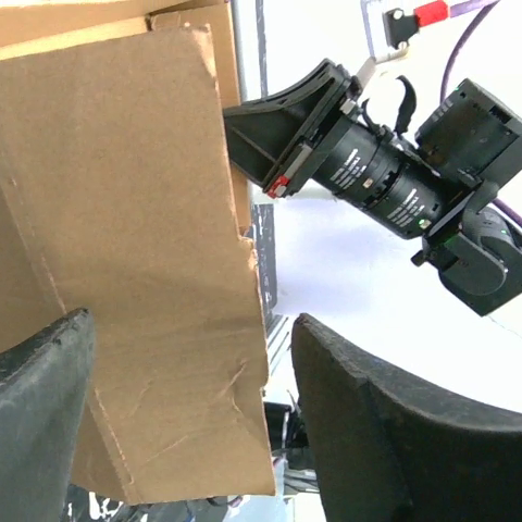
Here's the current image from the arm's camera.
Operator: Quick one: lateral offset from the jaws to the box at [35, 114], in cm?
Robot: To line the gripper up with the box, it needs to move 4.0 cm left.
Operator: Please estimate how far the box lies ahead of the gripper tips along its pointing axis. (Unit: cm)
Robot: Along where the gripper points, the separation between its tips and the box is 2.6 cm.
